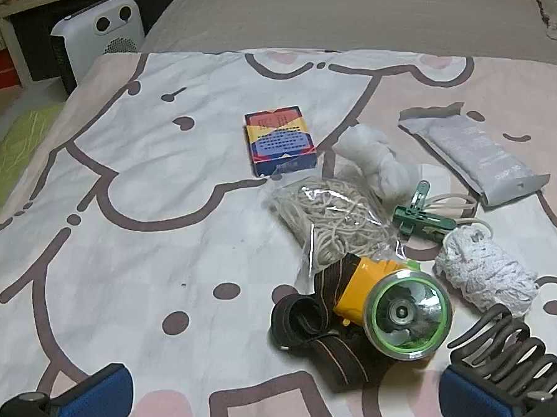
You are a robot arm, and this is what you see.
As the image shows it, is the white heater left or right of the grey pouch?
left
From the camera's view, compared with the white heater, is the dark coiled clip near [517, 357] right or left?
right
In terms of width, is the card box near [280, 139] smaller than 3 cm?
nope
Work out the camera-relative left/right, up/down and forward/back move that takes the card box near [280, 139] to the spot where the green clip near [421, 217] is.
right 11.2 cm, down 8.3 cm and back 8.5 cm
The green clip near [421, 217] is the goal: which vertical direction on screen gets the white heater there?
down
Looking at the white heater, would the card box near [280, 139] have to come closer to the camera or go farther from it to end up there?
farther
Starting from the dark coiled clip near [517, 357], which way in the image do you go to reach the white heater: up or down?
up
